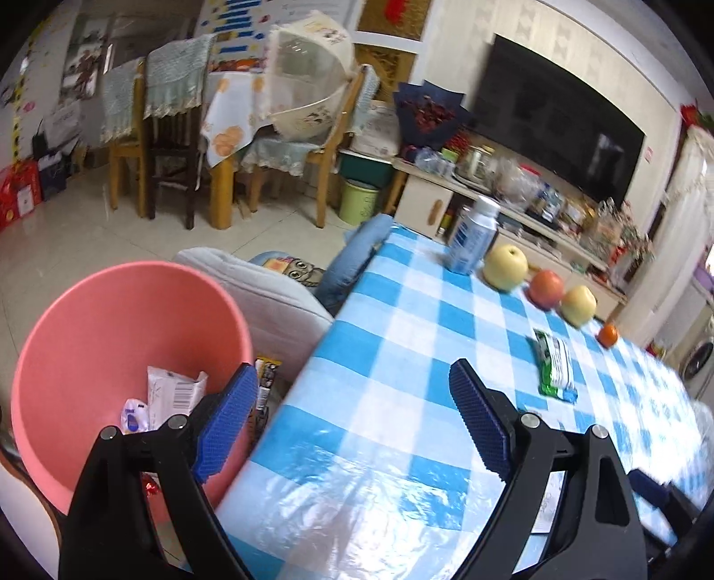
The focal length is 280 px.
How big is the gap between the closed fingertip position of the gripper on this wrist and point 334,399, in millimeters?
99

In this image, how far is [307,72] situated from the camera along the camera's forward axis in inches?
46.28

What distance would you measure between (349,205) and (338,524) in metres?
1.566

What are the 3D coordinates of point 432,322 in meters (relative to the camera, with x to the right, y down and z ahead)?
(0.097, 0.038, 0.322)

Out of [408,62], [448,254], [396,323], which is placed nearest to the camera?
[396,323]

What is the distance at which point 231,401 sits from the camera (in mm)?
86

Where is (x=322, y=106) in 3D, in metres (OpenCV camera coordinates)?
(-0.135, -0.817, 1.007)

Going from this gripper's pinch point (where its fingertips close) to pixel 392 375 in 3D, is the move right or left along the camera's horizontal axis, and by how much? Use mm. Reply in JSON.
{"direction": "right", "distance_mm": 37}

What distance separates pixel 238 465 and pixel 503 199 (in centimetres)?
150.4

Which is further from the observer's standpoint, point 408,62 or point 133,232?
point 408,62

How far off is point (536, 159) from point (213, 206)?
1827 millimetres

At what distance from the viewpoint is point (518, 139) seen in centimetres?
120.8

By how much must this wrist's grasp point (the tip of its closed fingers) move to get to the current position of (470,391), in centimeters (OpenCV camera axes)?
(4.4, 0.3, -3.9)

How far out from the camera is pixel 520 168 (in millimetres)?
1108

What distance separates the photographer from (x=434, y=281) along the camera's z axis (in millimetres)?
405

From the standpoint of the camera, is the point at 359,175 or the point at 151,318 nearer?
the point at 151,318

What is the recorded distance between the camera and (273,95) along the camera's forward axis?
89.7 cm

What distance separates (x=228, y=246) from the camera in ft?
3.792

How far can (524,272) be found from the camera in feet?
1.354

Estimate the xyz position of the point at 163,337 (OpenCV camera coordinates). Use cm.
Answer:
(-19.3, 4.7, 22.7)

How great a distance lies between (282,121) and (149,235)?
854 millimetres

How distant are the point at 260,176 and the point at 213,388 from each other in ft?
4.726

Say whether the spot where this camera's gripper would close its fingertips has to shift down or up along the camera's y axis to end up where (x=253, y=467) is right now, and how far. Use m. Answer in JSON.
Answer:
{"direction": "down", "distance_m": 0.085}

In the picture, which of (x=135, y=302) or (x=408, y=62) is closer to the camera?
(x=135, y=302)

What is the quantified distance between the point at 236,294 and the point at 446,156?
4.660 feet

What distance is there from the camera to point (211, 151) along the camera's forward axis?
958 mm

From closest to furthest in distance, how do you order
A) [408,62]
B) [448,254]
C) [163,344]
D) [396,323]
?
[163,344] → [396,323] → [448,254] → [408,62]
